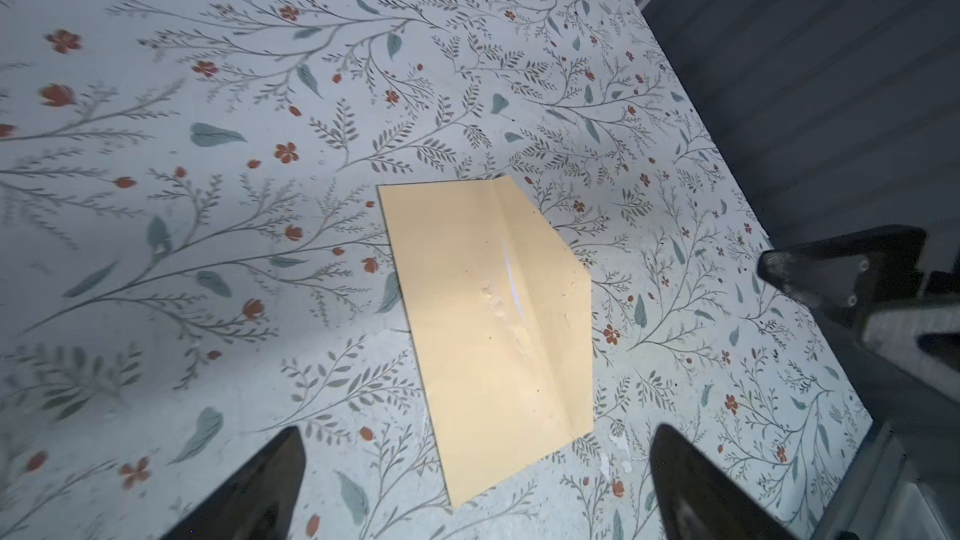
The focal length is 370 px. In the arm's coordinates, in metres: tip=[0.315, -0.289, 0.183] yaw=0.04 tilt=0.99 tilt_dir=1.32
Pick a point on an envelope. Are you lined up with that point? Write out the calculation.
Envelope: pixel (490, 306)
Going straight down, the gripper lands at: (366, 442)
Error right in the picture: about 0.085 m
Error up in the picture: about 0.091 m
Picture right, in the arm's axes = (cos(yaw), sin(yaw)) = (cos(0.04), sin(0.04)) = (0.999, 0.040)
Picture up, in the arm's axes = (-sin(yaw), cos(yaw)) = (-0.040, 0.999)
Move = error right * picture right + error up * picture up = 0.085 * (0.999, 0.040) + 0.091 * (-0.040, 0.999) = (0.081, 0.094) m
New position = tip + move = (0.315, -0.289) + (0.081, 0.094) = (0.396, -0.195) m
Length of the move = sqrt(0.081^2 + 0.094^2) = 0.124 m
Lined up (within 0.02 m)? 0.124 >= 0.02, so no
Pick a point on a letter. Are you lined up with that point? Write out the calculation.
Letter: pixel (510, 279)
Going straight down, the gripper lands at: (366, 442)
Error right in the picture: about 0.104 m
Error up in the picture: about 0.115 m
Picture right, in the arm's axes = (cos(yaw), sin(yaw)) = (cos(0.04), sin(0.04)) = (0.999, 0.040)
Picture up, in the arm's axes = (-sin(yaw), cos(yaw)) = (-0.040, 0.999)
Move = error right * picture right + error up * picture up = 0.104 * (0.999, 0.040) + 0.115 * (-0.040, 0.999) = (0.099, 0.119) m
New position = tip + move = (0.315, -0.289) + (0.099, 0.119) = (0.414, -0.170) m
Length of the move = sqrt(0.099^2 + 0.119^2) = 0.155 m
Lined up (within 0.02 m)? 0.155 >= 0.02, so no
